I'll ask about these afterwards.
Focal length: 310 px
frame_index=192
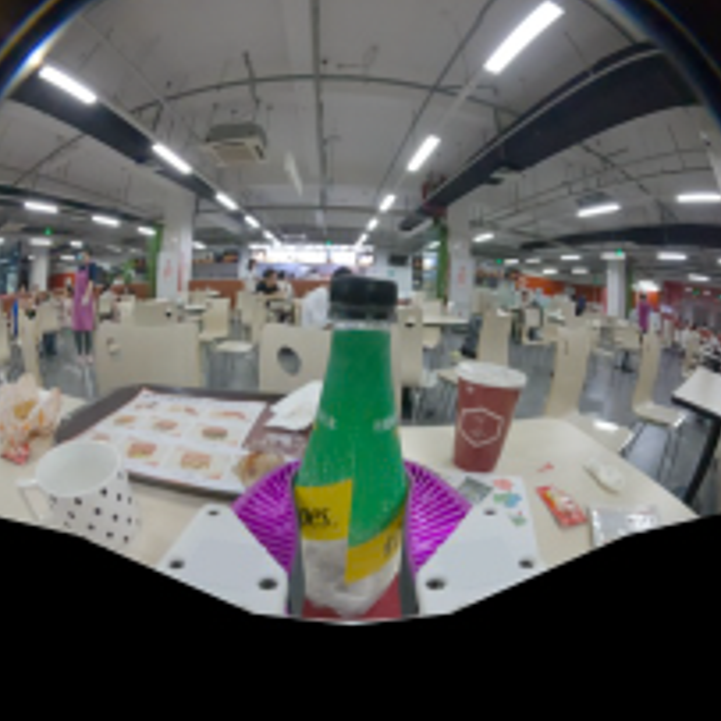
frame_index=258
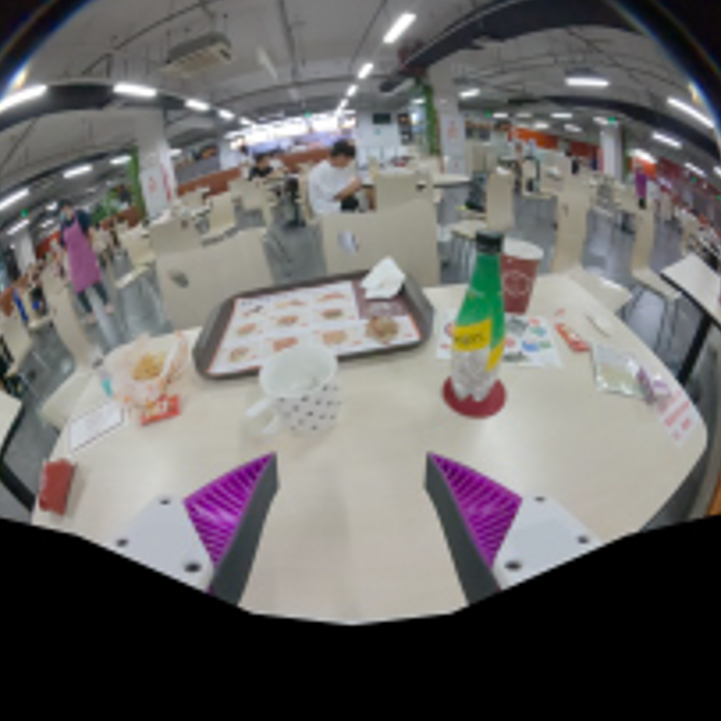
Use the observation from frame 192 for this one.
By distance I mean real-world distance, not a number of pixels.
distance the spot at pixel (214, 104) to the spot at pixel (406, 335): 14 feet
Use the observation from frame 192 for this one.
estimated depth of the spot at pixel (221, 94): 8 feet
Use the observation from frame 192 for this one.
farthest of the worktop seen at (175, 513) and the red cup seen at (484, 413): the red cup
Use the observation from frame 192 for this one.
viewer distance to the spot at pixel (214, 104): 9 feet
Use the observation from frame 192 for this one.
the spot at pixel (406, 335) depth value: 5 feet
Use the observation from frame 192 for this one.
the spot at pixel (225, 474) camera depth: 1 foot
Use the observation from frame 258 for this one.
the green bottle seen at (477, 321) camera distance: 1 foot
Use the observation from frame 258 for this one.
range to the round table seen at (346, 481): 1 foot
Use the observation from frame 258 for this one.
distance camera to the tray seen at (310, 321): 2 feet
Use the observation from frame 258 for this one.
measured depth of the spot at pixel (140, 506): 1 foot
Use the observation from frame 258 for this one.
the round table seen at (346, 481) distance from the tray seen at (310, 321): 1 foot
